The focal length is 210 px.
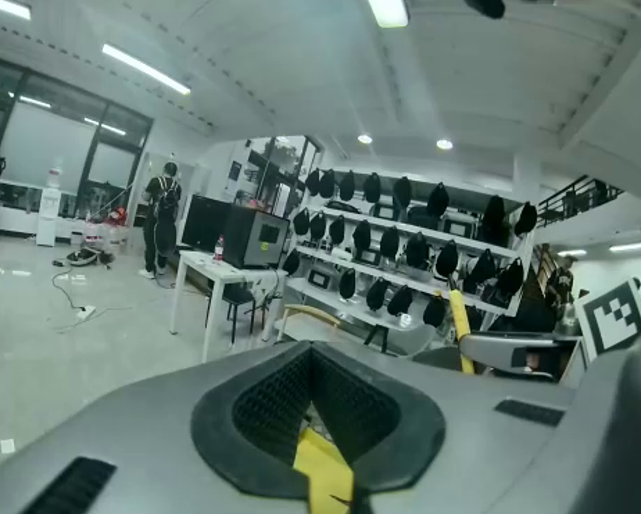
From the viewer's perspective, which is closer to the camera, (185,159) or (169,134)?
(169,134)

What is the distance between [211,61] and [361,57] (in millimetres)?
1768

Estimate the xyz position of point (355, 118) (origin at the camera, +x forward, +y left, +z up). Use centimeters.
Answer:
(243.1, -49.5, 182.5)

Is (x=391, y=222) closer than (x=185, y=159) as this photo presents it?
Yes

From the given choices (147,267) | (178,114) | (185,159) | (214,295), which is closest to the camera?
(214,295)

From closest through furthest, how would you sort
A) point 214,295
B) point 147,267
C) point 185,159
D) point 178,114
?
1. point 214,295
2. point 147,267
3. point 178,114
4. point 185,159

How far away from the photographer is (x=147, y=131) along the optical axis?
274.6 centimetres

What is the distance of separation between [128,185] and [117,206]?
438 millimetres

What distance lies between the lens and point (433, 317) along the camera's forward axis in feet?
4.643

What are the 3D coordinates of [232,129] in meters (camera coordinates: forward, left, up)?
(3.419, 1.693, 2.465)

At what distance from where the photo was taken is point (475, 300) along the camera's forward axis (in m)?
1.338

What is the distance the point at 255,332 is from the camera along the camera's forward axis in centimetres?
206.9

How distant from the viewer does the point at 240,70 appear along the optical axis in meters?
1.836

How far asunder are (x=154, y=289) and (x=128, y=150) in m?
2.735

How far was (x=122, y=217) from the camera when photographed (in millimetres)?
2760

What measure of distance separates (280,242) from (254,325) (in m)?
1.051

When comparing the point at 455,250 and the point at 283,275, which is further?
the point at 283,275

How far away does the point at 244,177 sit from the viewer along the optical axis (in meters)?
4.887

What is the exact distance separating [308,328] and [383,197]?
1.526 meters

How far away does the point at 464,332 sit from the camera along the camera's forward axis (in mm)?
219

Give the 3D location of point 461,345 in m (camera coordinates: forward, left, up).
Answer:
(0.220, -0.170, -0.108)

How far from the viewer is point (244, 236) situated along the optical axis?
1.472m

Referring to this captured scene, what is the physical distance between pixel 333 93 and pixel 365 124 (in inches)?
23.59
